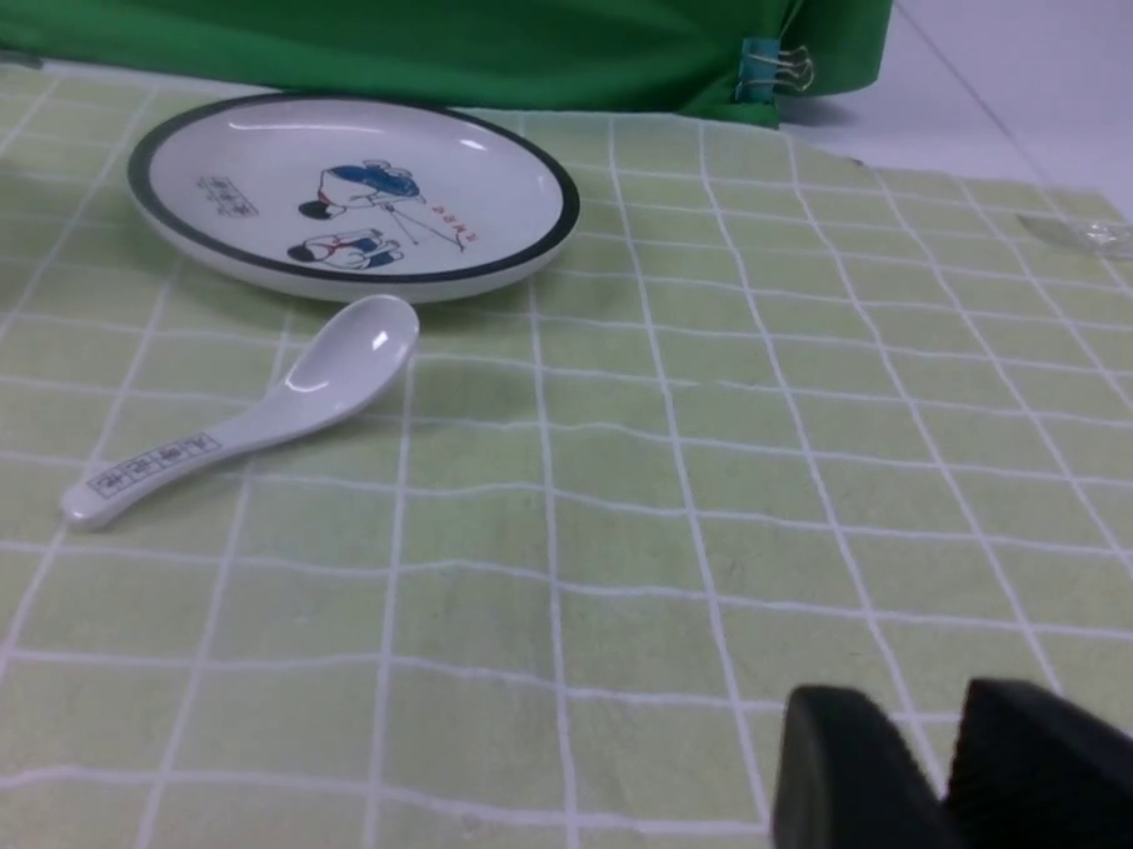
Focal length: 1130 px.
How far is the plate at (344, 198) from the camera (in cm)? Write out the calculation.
True span ≈ 18.1 cm
Edge pixels: (129, 178), (575, 222)
Span in the image = √((575 - 129)² + (222 - 178)²) = 448 px
Distance from the camera = focal length × true span / span in the image = 1130 × 18.1 / 448 = 45.7 cm
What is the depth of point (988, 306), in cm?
51.7
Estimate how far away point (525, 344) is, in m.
0.443
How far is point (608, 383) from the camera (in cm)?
42.7
